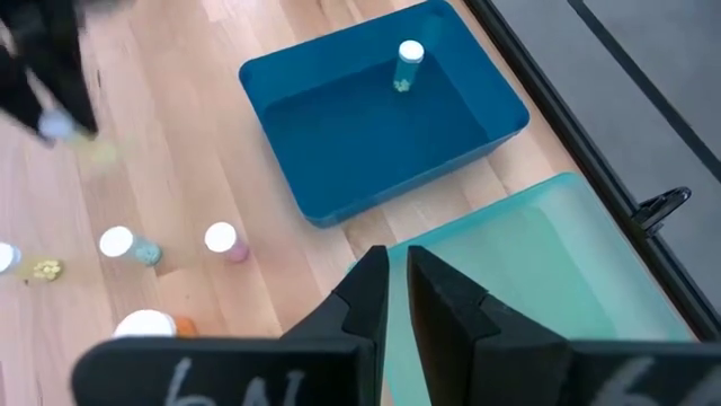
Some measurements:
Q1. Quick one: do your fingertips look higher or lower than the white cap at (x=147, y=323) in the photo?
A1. higher

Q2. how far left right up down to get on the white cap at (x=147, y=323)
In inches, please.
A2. 6.8 inches to the left, then 4.9 inches down

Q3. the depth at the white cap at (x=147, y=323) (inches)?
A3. approximately 10.8 inches

